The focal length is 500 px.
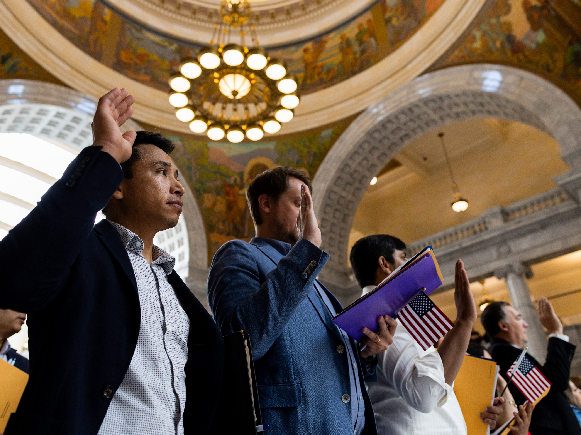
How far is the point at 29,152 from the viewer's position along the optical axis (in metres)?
14.7

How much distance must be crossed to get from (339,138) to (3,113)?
7.43m

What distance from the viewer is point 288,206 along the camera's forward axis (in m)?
2.15

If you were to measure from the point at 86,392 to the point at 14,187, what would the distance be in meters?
17.1

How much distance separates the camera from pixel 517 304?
34.8ft

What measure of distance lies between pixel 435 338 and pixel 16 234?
1.60m

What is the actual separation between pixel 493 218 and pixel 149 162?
11566 mm

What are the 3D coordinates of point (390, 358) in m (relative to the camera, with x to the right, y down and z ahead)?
(0.43, 0.61, 2.15)

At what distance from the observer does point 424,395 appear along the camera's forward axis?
197 centimetres

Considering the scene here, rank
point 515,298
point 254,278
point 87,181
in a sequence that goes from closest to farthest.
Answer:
point 87,181
point 254,278
point 515,298

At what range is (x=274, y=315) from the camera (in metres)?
1.52

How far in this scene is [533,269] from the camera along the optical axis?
16.3 metres

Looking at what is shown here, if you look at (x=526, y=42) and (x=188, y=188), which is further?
(x=188, y=188)

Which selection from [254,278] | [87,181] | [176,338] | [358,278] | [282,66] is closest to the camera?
[87,181]

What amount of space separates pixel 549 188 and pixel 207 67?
35.0 feet

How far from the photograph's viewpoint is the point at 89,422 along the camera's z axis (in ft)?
3.49

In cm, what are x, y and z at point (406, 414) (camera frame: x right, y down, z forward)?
(50, 84, 214)

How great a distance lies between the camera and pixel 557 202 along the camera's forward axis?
11.0m

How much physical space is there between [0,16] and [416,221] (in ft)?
42.2

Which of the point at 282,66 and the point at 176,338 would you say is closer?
the point at 176,338

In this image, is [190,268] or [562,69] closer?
[562,69]

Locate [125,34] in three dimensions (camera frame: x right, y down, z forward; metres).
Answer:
(-4.11, -4.56, 12.41)

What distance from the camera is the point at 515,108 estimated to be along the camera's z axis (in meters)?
9.91
